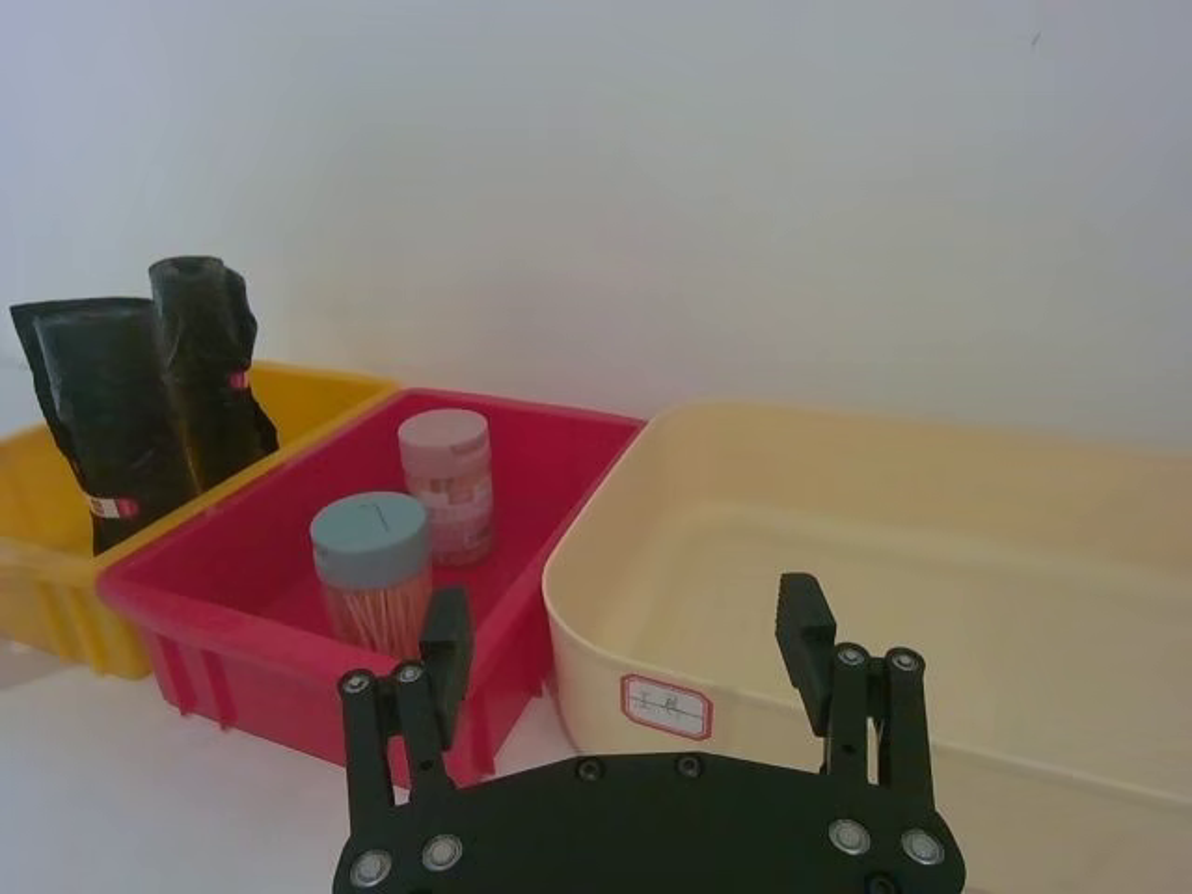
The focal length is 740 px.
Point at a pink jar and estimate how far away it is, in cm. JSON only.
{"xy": [444, 442], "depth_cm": 38.9}
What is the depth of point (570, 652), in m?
0.27
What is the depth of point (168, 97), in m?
0.55
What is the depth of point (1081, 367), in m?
0.41
